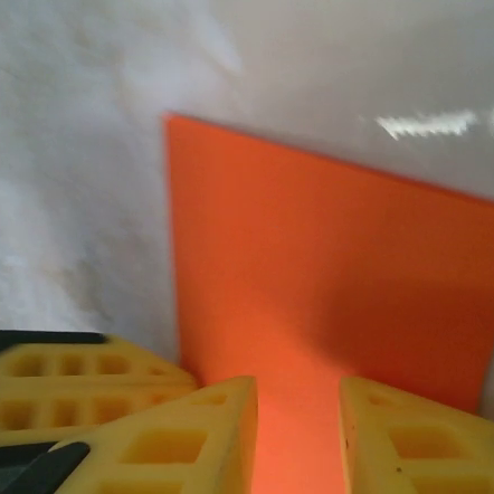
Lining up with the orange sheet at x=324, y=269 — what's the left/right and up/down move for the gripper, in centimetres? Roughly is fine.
right: 1, then up: 2

